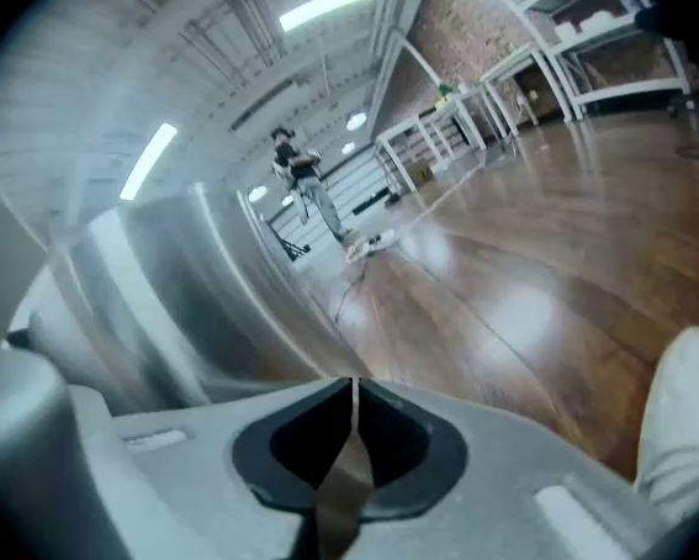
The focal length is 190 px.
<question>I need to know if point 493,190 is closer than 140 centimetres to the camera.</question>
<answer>Yes</answer>
